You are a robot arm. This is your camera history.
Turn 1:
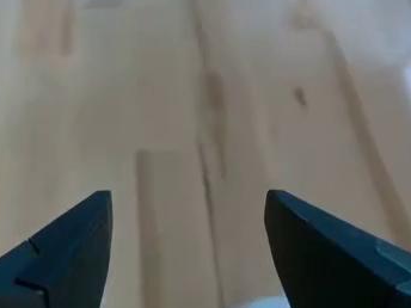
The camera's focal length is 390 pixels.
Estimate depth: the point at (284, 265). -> 3.8 in
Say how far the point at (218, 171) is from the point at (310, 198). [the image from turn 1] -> 2.5 in
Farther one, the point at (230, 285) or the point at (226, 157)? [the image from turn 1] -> The point at (226, 157)
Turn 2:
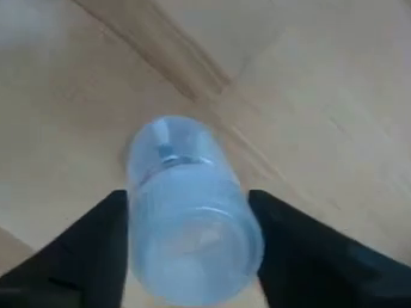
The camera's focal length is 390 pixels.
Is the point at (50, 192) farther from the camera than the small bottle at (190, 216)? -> Yes
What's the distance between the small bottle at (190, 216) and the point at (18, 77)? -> 3.3 in
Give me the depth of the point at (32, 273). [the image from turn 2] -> 2.4 in
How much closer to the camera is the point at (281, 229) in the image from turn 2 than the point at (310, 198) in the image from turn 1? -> 7.0 in
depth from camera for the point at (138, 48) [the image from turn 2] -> 5.3 in
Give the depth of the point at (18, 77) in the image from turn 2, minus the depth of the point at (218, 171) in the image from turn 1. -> -5.2 in
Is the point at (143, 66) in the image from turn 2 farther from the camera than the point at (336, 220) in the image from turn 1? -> Yes
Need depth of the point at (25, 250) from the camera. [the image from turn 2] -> 5.9 in
